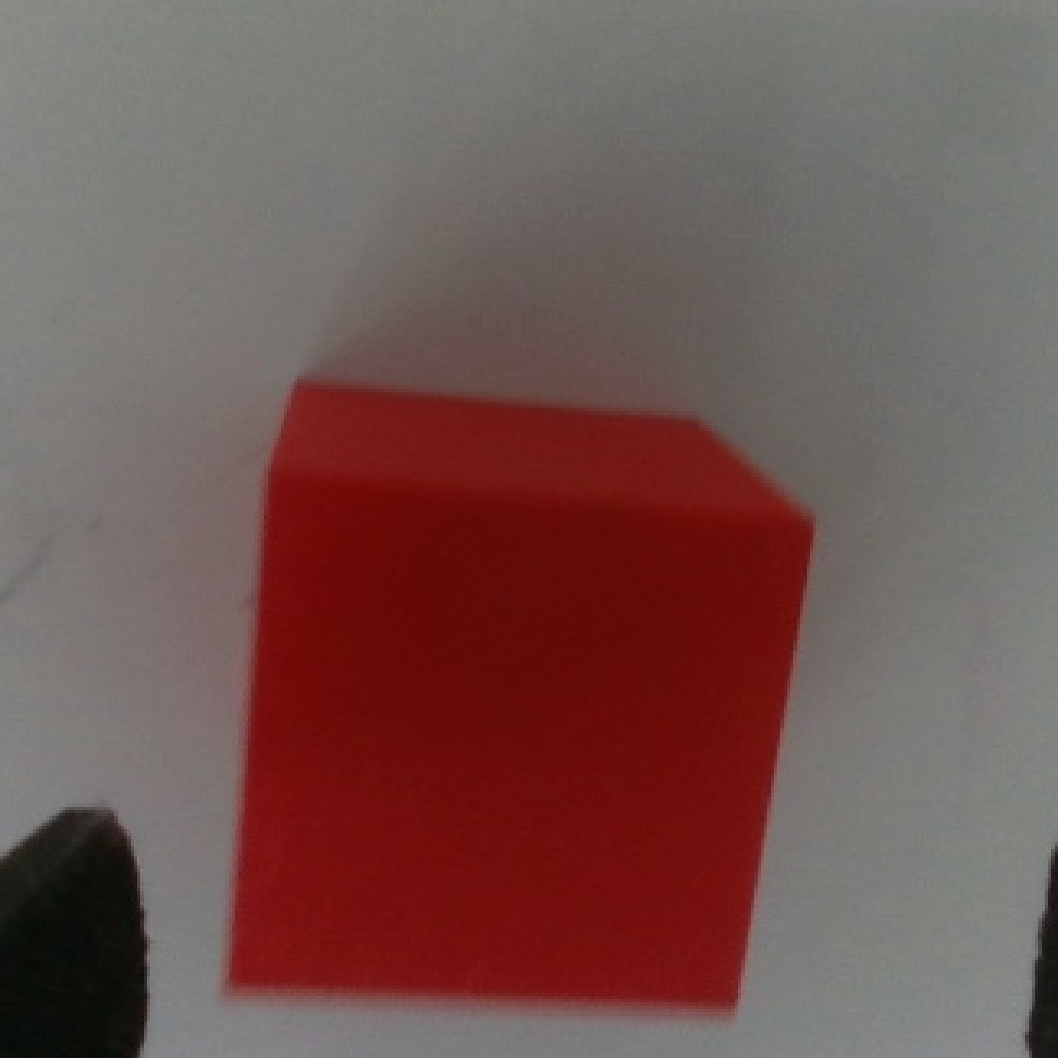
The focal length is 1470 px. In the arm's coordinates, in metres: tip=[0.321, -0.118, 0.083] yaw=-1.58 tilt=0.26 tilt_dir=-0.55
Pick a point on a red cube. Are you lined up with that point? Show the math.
Red cube: at (533, 560)
Spot straight below the gripper: (552, 858)
Error right in the picture ≈ -0.002 m
Error up in the picture ≈ 0.028 m
Picture right, in the arm's axes = (cos(yaw), sin(yaw)) = (cos(-1.58), sin(-1.58)) = (-0.009, -1.000)
Picture up, in the arm's axes = (-sin(yaw), cos(yaw)) = (1.000, -0.009)
Move = error right × picture right + error up × picture up = -0.002 × (-0.009, -1.000) + 0.028 × (1.000, -0.009) = (0.028, 0.002) m
Goal = tip + move = (0.321, -0.118) + (0.028, 0.002) = (0.349, -0.116) m
Length of the move = √(0.028² + 0.002²) = 0.028 m
Lined up (within 0.02 m)? 0.028 ≥ 0.02, so no
